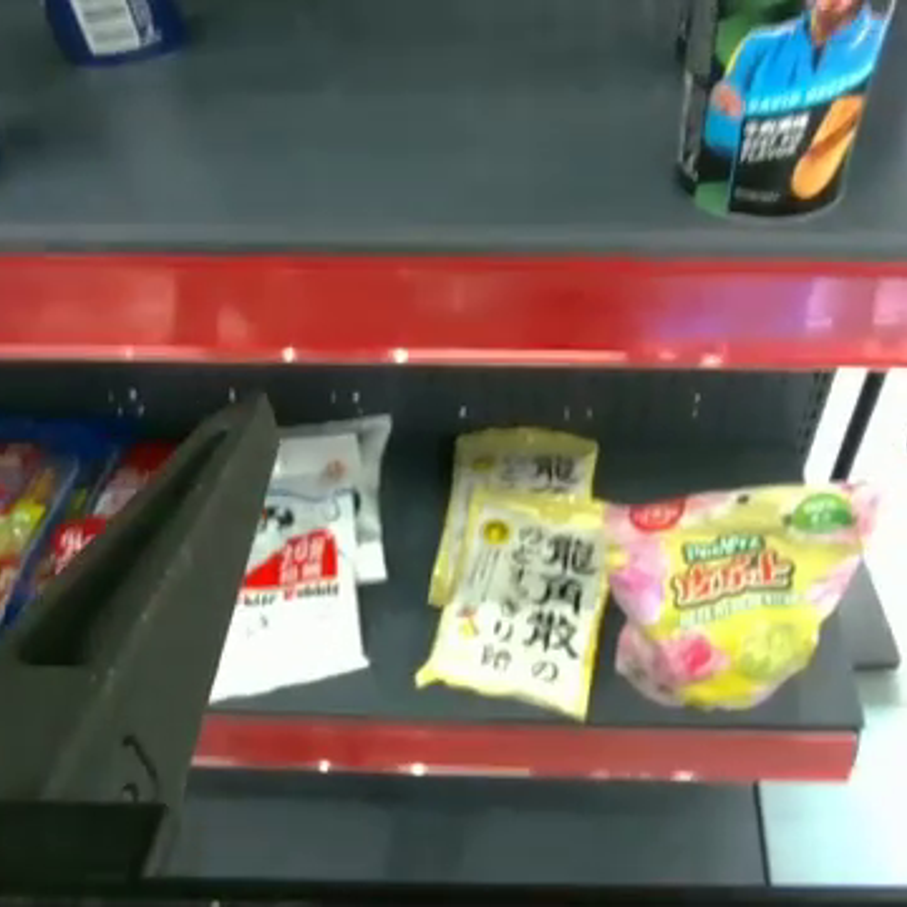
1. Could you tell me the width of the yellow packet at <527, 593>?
12.0cm
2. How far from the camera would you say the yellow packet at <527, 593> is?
68.3cm
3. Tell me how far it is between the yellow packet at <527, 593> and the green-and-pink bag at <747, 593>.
18.9cm
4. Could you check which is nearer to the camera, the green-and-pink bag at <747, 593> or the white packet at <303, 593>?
the green-and-pink bag
